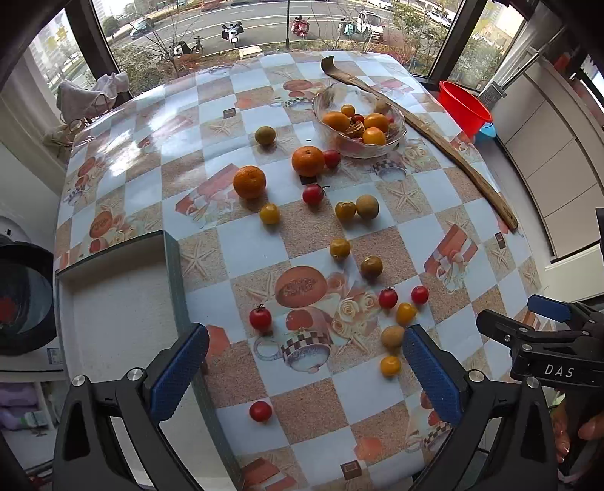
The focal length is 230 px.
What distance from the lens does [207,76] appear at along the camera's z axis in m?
0.313

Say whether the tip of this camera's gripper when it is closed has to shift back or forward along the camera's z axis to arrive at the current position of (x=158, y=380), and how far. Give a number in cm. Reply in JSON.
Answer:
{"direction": "back", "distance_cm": 6.7}

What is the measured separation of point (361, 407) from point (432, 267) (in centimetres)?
18.0

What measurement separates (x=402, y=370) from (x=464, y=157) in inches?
13.61

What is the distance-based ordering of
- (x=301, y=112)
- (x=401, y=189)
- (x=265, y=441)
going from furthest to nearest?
(x=301, y=112) > (x=401, y=189) > (x=265, y=441)

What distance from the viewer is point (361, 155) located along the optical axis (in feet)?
0.857

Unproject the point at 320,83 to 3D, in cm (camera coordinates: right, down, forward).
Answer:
(2.8, -30.6, 32.5)

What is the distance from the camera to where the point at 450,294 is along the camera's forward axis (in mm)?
243

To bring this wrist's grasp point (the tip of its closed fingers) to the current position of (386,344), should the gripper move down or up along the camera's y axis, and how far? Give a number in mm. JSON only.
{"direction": "down", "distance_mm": 52}

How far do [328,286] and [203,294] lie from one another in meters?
0.132

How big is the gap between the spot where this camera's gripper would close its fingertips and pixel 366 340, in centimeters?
12.6

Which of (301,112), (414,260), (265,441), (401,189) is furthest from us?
(301,112)

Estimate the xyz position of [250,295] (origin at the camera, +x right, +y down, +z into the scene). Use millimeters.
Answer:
(-55, 39, 231)

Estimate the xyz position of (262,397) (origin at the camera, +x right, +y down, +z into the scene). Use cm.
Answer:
(-4.2, 14.2, 20.5)

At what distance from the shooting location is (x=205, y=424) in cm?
18.7

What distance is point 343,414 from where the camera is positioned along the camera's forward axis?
20.4 centimetres

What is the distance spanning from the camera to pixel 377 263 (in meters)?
0.231

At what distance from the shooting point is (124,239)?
237 mm

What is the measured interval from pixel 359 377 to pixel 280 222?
7.35 inches

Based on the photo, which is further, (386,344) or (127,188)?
(127,188)

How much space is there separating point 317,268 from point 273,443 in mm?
200

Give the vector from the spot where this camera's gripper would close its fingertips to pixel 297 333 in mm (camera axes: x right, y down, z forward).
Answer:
(-7, 41, 94)

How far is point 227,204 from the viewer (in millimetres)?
256

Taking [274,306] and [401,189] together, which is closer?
[274,306]

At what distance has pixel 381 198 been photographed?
10.60 inches

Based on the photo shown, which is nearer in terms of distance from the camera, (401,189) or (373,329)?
(373,329)

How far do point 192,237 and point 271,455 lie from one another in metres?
0.263
